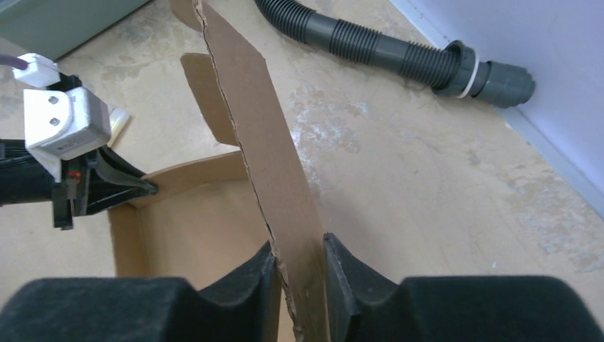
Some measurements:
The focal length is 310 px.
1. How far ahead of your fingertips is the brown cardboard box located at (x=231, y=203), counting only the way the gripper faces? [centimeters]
17.0 centimetres
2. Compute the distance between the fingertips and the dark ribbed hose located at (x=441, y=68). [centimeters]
33.3 centimetres
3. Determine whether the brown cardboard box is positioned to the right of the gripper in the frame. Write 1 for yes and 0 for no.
0
